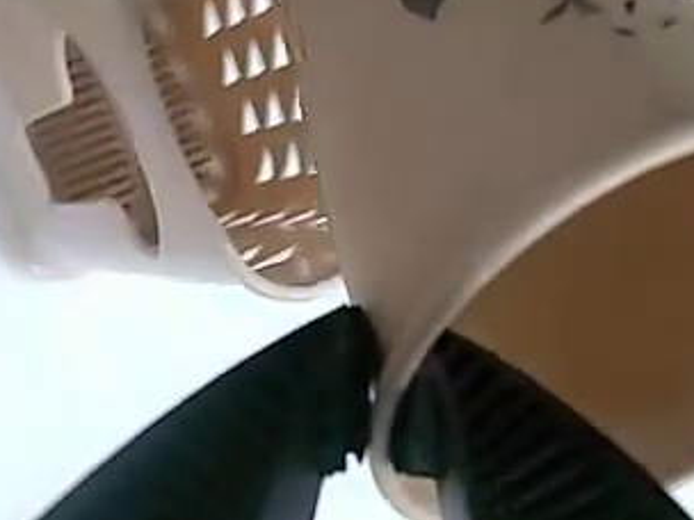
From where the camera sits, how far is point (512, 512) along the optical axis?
100mm

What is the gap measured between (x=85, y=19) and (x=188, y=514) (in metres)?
0.128

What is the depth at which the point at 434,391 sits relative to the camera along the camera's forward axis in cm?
12.4

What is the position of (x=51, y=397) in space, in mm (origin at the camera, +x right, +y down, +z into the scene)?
(-89, 41, 325)

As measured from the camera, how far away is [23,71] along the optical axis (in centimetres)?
24.6

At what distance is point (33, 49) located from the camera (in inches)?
9.21

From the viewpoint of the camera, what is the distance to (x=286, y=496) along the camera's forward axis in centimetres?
10.6

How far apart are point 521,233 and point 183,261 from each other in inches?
4.78

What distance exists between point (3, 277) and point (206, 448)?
8.97 inches

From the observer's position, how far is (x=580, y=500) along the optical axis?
0.100 metres

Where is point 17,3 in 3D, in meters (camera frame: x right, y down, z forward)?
(-0.071, -0.056, 0.230)

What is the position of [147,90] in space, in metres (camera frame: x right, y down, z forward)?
(-0.036, -0.031, 0.191)

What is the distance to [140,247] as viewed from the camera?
0.235 metres

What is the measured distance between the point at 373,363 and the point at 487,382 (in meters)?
0.016

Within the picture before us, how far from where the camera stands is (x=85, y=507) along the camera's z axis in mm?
101

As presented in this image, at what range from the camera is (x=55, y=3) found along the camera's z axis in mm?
211
